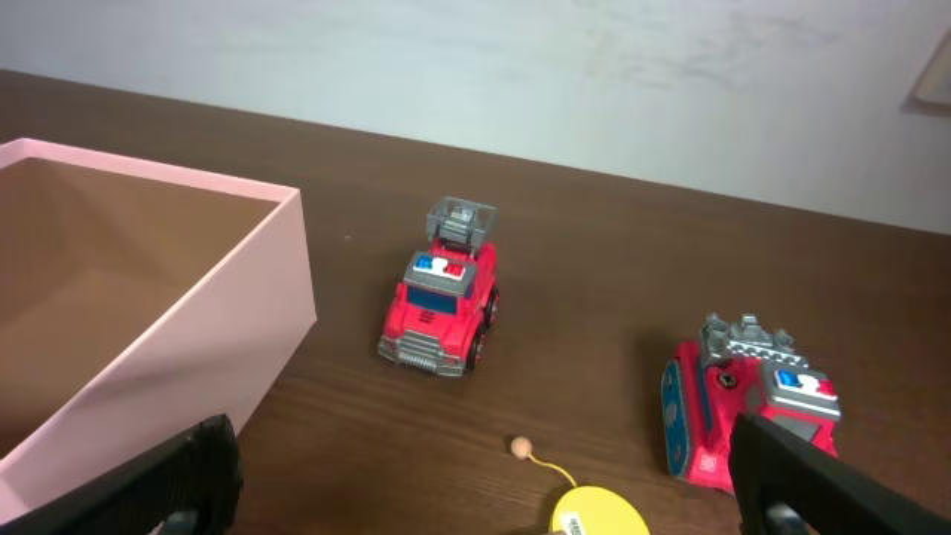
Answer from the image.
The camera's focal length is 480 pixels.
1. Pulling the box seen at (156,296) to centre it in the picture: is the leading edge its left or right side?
right
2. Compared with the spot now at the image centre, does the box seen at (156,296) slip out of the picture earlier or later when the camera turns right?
earlier
